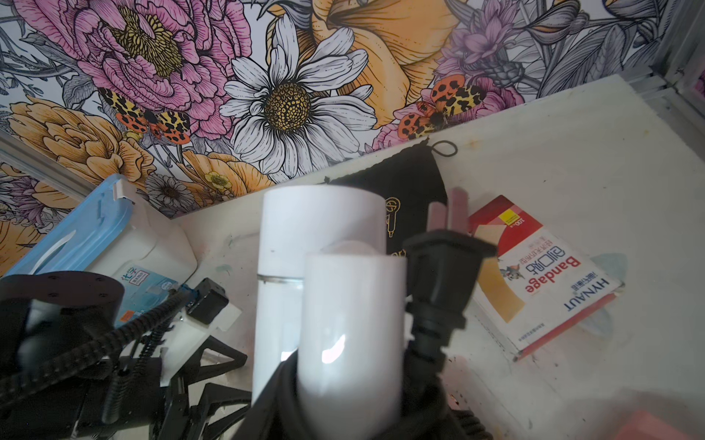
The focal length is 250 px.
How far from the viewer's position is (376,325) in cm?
6.8

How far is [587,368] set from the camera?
225mm

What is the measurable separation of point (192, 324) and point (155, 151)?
49.9 cm

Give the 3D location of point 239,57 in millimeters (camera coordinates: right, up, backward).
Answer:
(-174, 265, -405)

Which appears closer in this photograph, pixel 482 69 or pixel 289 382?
pixel 289 382

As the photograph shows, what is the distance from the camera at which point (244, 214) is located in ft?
1.898

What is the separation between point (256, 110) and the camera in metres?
0.475

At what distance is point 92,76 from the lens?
0.436 m

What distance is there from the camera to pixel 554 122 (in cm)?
36.2

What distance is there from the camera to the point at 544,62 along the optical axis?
39.1 centimetres

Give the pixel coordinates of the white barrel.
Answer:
(324, 248)

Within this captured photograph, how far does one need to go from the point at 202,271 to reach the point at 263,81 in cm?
38.4

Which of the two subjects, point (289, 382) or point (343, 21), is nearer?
point (289, 382)

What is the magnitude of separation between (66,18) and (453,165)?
0.626 m

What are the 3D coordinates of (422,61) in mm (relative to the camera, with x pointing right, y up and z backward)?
(123, 253, -397)

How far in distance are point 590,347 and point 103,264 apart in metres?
0.667

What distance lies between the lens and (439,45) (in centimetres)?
38.0

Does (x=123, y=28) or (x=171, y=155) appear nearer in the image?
(x=123, y=28)
